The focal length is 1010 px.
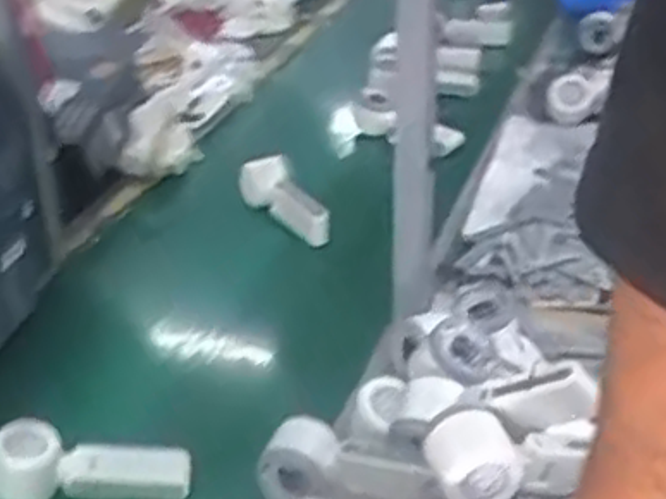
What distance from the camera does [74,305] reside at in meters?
1.203

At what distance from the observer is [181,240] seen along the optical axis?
1348 millimetres

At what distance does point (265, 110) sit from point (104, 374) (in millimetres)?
584

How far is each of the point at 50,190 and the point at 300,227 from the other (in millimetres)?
326

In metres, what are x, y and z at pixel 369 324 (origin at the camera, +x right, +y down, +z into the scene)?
(0.055, 0.118, 1.594)

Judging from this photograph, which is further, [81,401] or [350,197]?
[350,197]

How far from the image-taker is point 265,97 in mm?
1688

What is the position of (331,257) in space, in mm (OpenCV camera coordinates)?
(-4, 12, 1521)

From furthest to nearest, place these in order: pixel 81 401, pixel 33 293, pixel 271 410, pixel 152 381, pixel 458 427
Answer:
pixel 271 410, pixel 152 381, pixel 81 401, pixel 33 293, pixel 458 427

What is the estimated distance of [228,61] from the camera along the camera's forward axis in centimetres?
168.0

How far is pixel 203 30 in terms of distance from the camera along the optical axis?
6.187ft

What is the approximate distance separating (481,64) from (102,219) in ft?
2.520

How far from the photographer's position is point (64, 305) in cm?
118.8

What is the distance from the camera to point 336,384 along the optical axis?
61.87 inches

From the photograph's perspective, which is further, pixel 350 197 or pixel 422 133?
pixel 350 197

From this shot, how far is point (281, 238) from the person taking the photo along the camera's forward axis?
1454 millimetres

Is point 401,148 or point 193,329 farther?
point 193,329

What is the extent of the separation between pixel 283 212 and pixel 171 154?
23.2cm

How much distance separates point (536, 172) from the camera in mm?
1381

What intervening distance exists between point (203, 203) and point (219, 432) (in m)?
0.334

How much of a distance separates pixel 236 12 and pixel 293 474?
52.93 inches

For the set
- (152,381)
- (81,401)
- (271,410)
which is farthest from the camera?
(271,410)

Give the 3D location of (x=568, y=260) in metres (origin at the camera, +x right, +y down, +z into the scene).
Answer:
(0.252, 0.012, 1.115)
